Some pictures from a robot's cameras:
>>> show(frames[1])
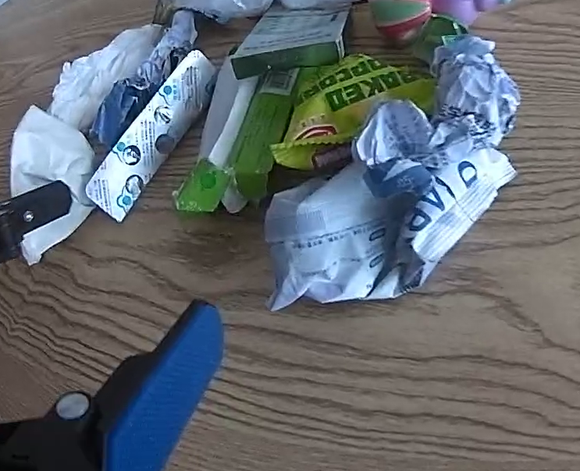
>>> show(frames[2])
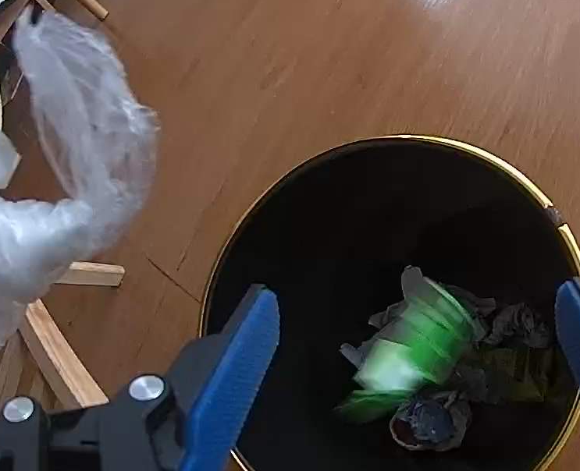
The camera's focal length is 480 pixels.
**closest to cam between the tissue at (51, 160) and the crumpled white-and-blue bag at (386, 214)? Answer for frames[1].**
the crumpled white-and-blue bag

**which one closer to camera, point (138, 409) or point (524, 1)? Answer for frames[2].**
point (138, 409)

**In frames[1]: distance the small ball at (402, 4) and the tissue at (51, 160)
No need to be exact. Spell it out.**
twenty-two centimetres

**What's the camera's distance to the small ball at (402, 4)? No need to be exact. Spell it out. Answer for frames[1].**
twenty-three centimetres

